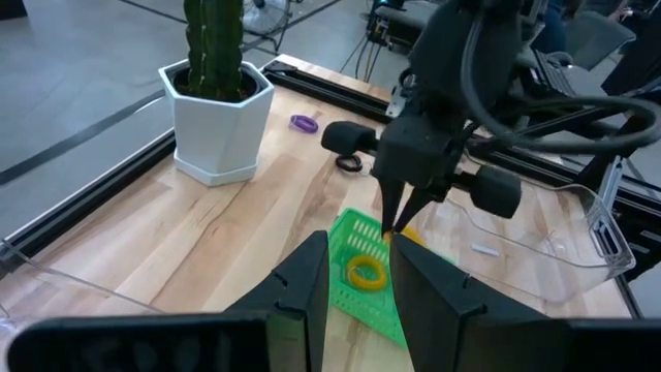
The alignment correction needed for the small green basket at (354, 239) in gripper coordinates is 0.018 meters to the right and 0.165 meters down.
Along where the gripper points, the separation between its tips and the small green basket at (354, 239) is 0.312 meters.
